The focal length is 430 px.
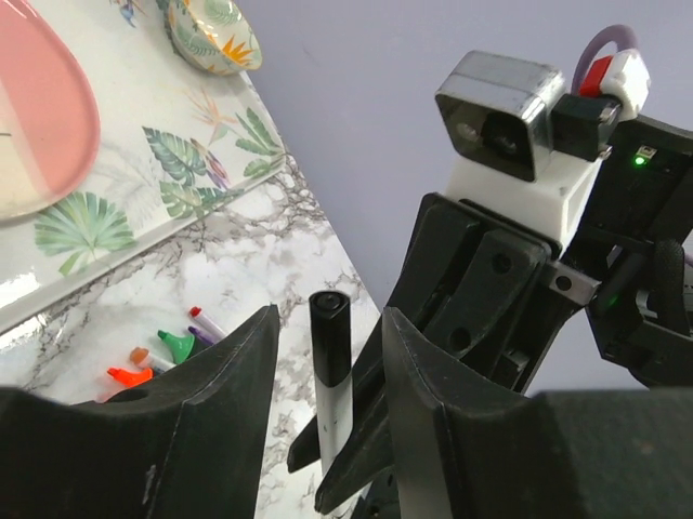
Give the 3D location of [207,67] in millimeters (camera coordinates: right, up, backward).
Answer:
(-159, 221, -472)

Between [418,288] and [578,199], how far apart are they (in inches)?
2.79

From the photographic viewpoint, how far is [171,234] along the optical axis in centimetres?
34.9

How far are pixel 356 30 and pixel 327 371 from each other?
0.563 m

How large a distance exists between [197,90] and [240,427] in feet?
1.538

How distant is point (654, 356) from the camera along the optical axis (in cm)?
21.6

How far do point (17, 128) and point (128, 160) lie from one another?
0.083 meters

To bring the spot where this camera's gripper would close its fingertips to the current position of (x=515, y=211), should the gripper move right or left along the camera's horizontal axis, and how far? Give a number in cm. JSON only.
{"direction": "right", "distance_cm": 7.5}

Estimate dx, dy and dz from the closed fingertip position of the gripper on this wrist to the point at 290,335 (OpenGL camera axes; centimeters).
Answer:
(-5.7, -5.8, -30.7)

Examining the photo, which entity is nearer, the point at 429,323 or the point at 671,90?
the point at 429,323

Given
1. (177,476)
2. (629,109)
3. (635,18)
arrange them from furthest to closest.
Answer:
1. (635,18)
2. (629,109)
3. (177,476)

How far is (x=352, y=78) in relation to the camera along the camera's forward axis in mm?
594

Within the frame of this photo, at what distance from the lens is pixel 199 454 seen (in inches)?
2.57

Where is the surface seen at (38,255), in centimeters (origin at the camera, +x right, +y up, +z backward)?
(-20.2, 0.6, -27.2)

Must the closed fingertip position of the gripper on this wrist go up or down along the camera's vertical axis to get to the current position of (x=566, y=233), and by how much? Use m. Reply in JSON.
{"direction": "up", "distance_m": 0.031}

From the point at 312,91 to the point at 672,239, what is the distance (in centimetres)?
52.2

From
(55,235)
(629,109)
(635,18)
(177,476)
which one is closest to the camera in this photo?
(177,476)

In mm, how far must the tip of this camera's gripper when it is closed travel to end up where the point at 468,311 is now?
54

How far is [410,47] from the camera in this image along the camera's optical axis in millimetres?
555

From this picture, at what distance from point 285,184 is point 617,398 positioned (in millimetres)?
551

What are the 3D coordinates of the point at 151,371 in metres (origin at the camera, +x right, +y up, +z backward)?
(-0.140, -0.075, -0.298)

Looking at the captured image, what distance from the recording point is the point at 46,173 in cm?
28.7

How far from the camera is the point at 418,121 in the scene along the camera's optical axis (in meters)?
0.584

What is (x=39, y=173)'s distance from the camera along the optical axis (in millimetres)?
283

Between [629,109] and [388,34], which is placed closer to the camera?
[629,109]

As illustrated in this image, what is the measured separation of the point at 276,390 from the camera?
0.409 m

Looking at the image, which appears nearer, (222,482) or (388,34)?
(222,482)
